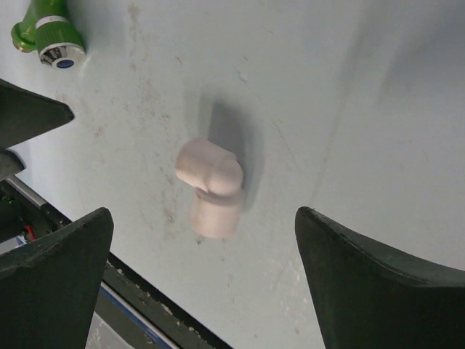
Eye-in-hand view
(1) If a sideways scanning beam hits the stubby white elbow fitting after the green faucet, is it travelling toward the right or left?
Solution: Right
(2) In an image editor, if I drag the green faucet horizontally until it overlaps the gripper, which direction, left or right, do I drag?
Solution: Right
